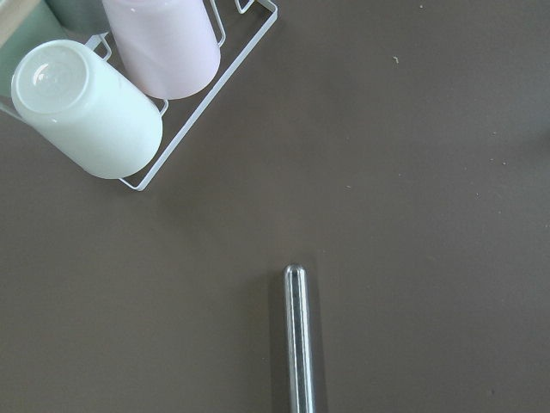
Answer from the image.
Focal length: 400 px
> Distance, the point at (363, 341) to the point at (32, 353)? (in metres) Just the number.
0.313
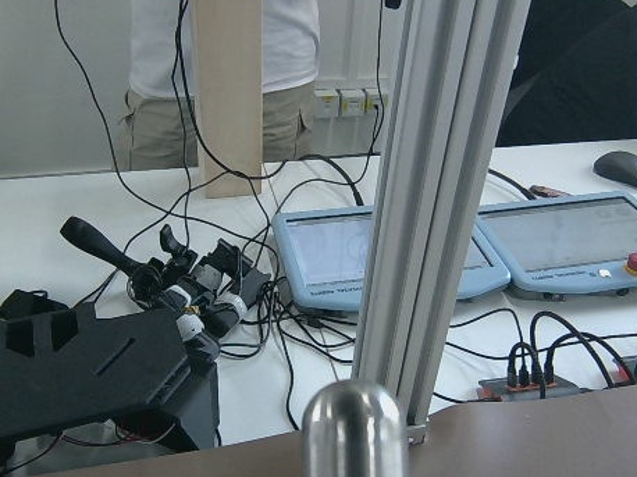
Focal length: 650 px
> Distance, the point at (401, 199) to the point at (383, 170)? (in metres) Just the number.
0.023
